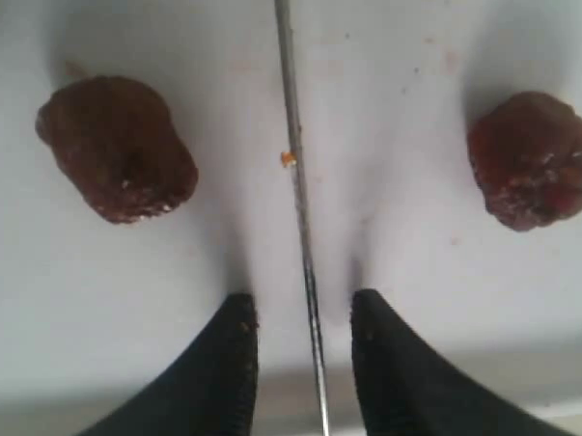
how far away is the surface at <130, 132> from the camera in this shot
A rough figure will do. Around 9 cm.
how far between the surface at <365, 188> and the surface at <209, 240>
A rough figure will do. Around 4 cm.
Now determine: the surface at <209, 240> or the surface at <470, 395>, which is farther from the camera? The surface at <209, 240>.
